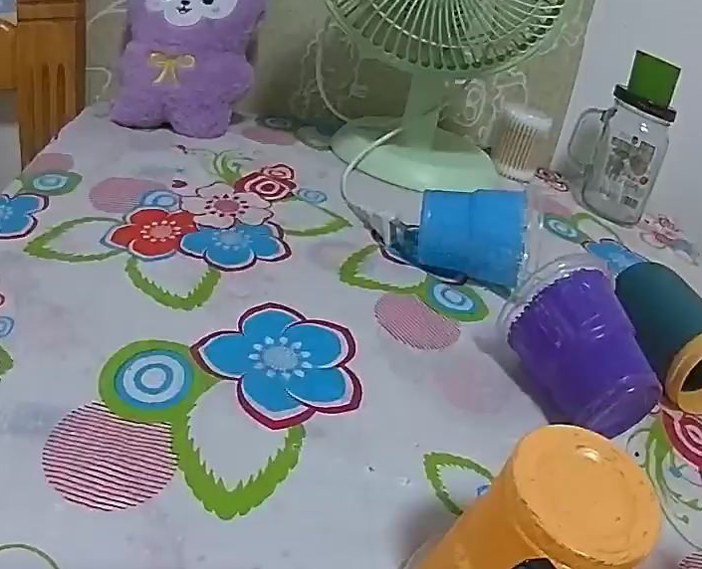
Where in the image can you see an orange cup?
(515, 551)

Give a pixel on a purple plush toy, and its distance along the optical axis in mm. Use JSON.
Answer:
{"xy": [187, 32], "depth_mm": 532}

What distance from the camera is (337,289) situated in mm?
379

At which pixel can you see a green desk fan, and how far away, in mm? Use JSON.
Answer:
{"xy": [435, 2], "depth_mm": 441}

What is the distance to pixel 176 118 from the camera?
1.859 ft

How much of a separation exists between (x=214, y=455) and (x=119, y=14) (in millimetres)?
552

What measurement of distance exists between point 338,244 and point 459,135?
0.354 metres

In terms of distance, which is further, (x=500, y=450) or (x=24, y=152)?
(x=24, y=152)

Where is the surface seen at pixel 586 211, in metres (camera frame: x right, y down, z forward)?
(0.260, -0.086, 0.636)

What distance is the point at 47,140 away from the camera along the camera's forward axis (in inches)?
24.11

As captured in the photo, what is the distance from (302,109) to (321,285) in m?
0.371

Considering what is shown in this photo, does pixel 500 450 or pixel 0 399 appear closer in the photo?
pixel 0 399

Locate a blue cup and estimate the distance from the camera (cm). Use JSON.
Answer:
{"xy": [470, 237], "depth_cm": 39.7}

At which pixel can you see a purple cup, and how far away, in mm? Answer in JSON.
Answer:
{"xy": [584, 344], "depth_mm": 294}

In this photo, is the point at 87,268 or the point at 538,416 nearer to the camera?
the point at 538,416

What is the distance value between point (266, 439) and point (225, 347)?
66 millimetres

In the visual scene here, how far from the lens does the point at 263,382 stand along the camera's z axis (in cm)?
29.1

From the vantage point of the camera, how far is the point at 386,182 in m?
0.560

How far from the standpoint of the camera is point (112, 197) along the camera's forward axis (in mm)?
431

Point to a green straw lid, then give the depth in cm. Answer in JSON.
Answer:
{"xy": [654, 79], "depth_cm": 56.4}

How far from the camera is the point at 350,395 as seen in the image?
11.71 inches

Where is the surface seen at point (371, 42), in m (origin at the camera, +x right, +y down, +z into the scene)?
(0.023, -0.202, 0.483)

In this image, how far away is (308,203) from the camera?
48.2 cm
